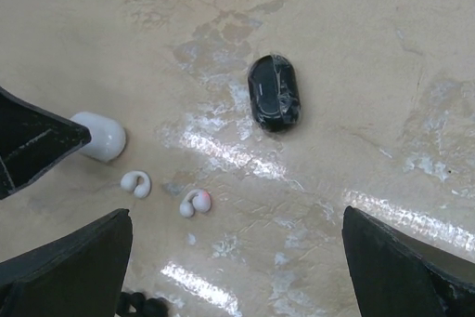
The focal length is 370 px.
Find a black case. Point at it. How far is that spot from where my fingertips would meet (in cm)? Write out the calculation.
Where the fingertips would meet: at (235, 216), depth ≈ 14.9 cm
Black case: at (274, 92), depth ≈ 28.5 cm
Ahead = object depth - fingertip depth = 28.5 - 14.9 = 13.6 cm
Right of the fingertips ≈ 2.9 cm
Down from the fingertips ≈ -8.0 cm
Distance = √(ahead² + right² + down²) = √(13.6² + 2.9² + (-8.0)²) = 16.0 cm
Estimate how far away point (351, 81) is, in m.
0.293
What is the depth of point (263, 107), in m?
0.287
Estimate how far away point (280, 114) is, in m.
0.281
